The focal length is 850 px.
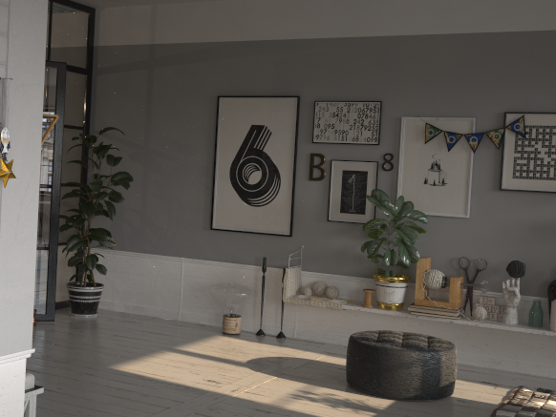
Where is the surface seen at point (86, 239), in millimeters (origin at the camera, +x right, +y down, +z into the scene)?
(-1754, 280, 7628)

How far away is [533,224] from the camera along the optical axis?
667 cm

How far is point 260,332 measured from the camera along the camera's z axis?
7458 mm

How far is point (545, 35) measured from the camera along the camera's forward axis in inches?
260

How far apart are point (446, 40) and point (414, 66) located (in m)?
0.32

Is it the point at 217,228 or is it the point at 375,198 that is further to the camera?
the point at 217,228

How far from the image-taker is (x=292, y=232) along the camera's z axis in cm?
748

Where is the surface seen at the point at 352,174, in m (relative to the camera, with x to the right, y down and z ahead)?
(0.62, -0.29, 7.23)

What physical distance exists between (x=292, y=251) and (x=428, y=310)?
1.37m

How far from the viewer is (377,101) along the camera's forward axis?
7.13 m

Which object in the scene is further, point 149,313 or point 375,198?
point 149,313

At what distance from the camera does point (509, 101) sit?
6726 millimetres

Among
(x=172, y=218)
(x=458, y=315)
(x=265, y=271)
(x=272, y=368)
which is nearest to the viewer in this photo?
(x=272, y=368)

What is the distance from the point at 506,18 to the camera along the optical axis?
265 inches

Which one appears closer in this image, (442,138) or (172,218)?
(442,138)

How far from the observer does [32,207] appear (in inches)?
140

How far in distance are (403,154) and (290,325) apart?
180cm

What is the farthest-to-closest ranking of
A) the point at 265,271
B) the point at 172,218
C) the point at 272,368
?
the point at 172,218, the point at 265,271, the point at 272,368

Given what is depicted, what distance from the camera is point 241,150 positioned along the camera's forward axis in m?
7.66

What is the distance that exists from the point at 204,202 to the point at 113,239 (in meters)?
0.91

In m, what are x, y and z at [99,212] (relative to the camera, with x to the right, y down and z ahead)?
(-1.59, 0.03, 7.46)

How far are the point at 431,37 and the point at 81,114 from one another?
3.47 metres

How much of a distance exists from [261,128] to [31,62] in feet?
13.8
